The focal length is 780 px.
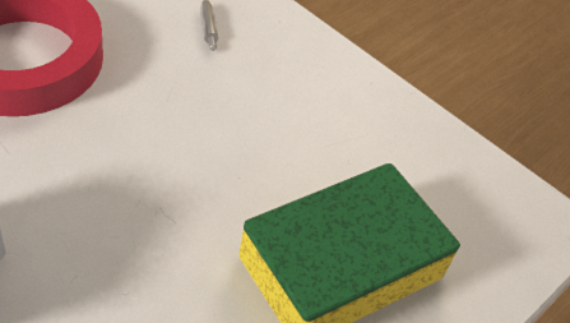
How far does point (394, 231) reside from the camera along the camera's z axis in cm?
42.9

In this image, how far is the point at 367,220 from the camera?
432 mm

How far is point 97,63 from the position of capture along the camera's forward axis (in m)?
0.51

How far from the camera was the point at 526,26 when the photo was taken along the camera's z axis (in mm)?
2057

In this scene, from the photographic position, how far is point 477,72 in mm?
1915

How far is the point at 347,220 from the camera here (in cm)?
43.0

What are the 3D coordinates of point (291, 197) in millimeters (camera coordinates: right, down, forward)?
(4, 22, 478)

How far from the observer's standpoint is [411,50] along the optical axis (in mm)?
1935

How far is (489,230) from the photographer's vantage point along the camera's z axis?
19.00 inches

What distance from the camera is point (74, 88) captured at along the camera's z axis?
49.8 cm

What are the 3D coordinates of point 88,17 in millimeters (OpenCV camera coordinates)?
(-134, -98, 523)
